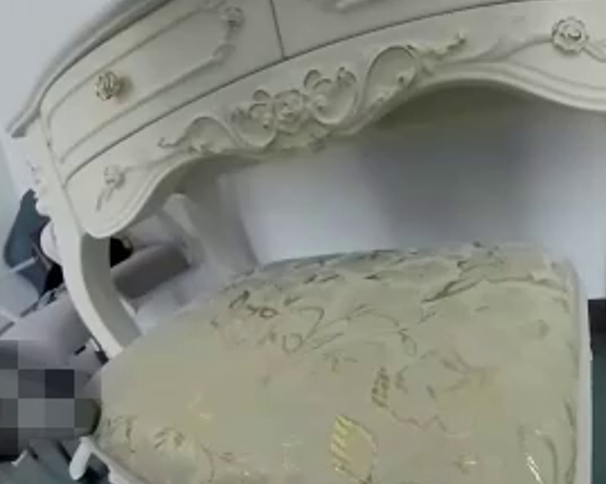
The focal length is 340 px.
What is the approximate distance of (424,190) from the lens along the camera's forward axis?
709mm

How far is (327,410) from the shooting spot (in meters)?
0.10

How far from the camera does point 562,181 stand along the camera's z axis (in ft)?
1.87

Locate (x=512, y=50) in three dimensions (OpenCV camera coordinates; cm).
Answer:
(14.7, -16.3, 23.5)

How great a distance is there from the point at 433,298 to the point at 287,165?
0.74m

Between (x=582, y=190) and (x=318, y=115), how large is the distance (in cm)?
57.0

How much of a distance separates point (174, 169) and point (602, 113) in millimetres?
426

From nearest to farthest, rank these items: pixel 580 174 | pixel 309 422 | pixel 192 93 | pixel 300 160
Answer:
pixel 309 422
pixel 192 93
pixel 580 174
pixel 300 160

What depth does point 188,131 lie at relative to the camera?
39.5 centimetres

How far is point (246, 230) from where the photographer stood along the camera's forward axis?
0.94 meters

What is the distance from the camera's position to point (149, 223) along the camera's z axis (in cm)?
92.5

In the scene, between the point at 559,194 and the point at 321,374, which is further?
the point at 559,194

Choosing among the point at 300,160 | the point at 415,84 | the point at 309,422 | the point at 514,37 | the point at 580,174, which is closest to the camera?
the point at 309,422

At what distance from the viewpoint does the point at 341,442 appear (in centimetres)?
8.5

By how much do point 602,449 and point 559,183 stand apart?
526mm

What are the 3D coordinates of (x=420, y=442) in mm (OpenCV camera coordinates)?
(28, 53, 76)

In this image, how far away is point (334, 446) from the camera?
8.5 cm

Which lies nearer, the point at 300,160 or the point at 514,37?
the point at 514,37

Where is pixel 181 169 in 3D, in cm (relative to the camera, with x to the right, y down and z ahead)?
(-14.1, -8.5, 42.8)

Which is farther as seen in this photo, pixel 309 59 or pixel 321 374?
pixel 309 59

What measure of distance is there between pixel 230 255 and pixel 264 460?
2.694 feet

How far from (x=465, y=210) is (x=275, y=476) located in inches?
27.61

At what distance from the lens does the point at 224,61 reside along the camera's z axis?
36.3 cm
